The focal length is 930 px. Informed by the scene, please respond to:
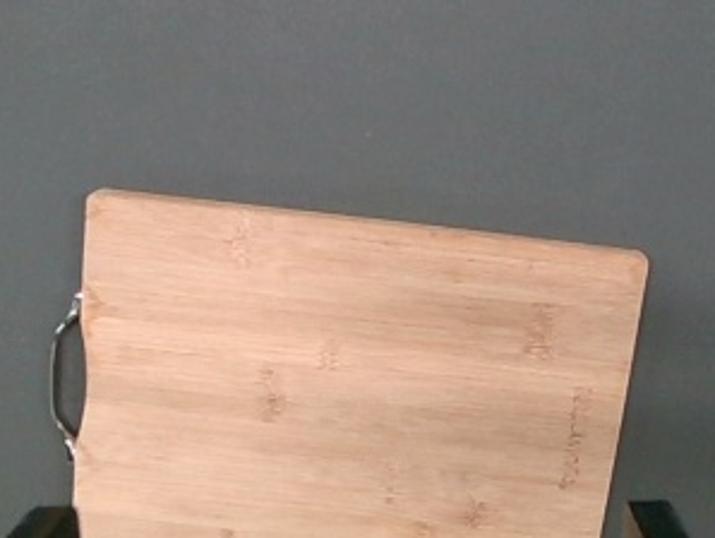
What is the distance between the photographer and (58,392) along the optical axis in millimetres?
590

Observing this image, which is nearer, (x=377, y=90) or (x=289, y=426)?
(x=377, y=90)

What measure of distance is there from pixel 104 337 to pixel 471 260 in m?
0.22

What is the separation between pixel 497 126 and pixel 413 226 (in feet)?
0.25

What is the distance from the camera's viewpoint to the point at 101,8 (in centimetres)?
52.9

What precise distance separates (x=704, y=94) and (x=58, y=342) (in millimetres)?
412

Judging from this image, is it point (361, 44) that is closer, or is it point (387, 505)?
point (361, 44)

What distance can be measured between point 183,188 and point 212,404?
13.2 cm

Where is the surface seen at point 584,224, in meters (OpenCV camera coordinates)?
(0.135, -0.027, 0.545)

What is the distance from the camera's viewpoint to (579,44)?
0.52m

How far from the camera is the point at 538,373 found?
21.92 inches

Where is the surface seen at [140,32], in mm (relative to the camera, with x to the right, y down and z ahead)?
(-124, -135, 531)

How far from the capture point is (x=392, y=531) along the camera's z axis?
1.936 feet

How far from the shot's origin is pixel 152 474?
590 millimetres

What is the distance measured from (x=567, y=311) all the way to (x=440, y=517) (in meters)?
0.15

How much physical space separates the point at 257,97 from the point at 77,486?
0.27 metres

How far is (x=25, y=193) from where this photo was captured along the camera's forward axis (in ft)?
1.83

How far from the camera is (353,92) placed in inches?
20.99

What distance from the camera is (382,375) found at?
1.848 feet

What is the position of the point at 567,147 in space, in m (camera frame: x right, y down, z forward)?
(0.123, -0.071, 0.534)
